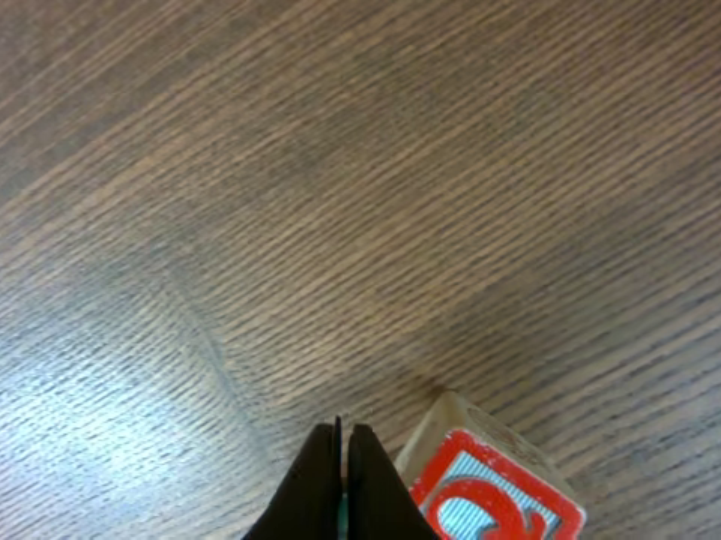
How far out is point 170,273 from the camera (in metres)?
0.133

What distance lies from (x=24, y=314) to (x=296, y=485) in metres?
0.116

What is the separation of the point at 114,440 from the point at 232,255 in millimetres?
63

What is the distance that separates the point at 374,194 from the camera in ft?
0.414

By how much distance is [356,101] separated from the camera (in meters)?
0.127

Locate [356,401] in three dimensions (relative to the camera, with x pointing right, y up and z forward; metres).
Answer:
(-0.001, -0.034, 0.126)

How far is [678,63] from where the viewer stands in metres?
0.118

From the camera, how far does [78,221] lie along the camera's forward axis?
0.136 metres

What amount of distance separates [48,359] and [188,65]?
0.093m

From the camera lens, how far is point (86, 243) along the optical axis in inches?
5.36

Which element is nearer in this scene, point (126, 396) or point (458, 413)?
point (458, 413)

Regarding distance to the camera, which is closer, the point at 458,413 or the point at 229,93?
the point at 458,413

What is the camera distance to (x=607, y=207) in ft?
0.392

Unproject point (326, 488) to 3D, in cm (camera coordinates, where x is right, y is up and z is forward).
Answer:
(-0.5, -3.1, 6.8)

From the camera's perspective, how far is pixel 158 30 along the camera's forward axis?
134mm

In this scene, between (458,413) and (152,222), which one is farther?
(152,222)

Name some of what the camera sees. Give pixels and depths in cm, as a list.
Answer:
- red-lettered block (491, 488): 9.2 cm

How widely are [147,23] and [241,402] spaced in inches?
4.30
